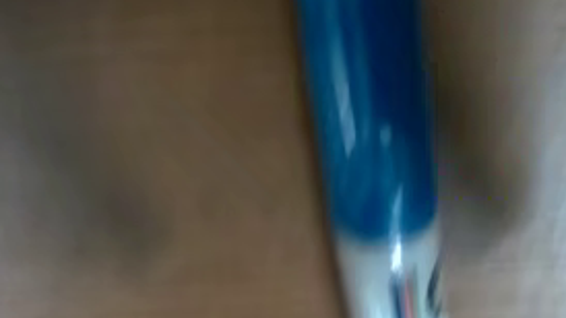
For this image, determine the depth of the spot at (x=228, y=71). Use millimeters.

96

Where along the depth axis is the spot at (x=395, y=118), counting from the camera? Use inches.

3.2

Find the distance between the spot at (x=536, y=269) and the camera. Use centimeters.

10.7

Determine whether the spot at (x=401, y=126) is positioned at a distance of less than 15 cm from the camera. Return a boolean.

True

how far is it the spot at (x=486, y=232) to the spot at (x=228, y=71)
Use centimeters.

4.7

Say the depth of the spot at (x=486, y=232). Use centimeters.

10.4

